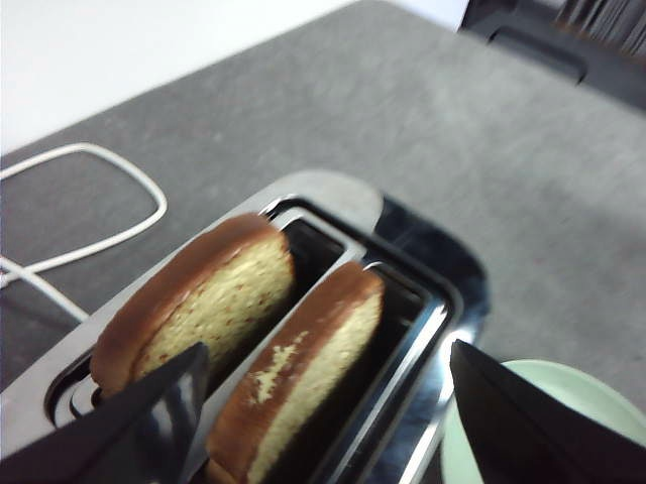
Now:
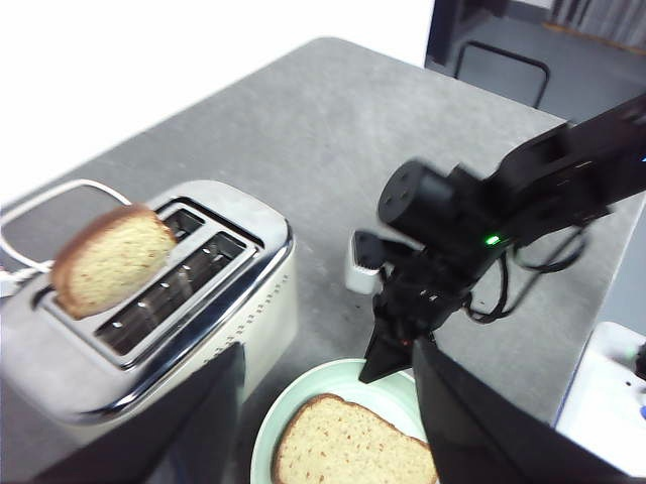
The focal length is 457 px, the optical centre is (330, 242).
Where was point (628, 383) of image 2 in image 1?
out of view
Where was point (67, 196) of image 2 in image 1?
[59, 165]
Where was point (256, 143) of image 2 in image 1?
[312, 118]
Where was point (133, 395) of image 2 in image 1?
out of view
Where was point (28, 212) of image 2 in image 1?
[3, 184]
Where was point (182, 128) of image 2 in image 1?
[213, 88]
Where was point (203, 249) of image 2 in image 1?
hidden
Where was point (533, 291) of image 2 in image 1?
out of view
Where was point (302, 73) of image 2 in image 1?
[356, 35]
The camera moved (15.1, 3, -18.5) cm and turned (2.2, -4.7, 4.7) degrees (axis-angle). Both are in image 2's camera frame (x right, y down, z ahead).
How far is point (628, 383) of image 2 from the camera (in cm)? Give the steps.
In image 1: out of view, so can't triangulate
Depth by eye ≈ 54.1 cm
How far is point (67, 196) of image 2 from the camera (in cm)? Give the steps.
In image 1: (59, 165)
Lens distortion: small
With the camera's turn undone = (59, 165) rotated by (-2.2, 4.7, -4.7) degrees = (104, 206)
Parallax in x = 104 - 67 = 37 px
Pixels from centre = 104 - 330 = -226 px
Depth = (focal length * move right - pixels from centre * move ahead) / parallax = (457 * 15.1 - (-226) * (-18.5)) / 37 = (6900.7 - 4181) / 37 = 2719.7 / 37 = 73.5 cm
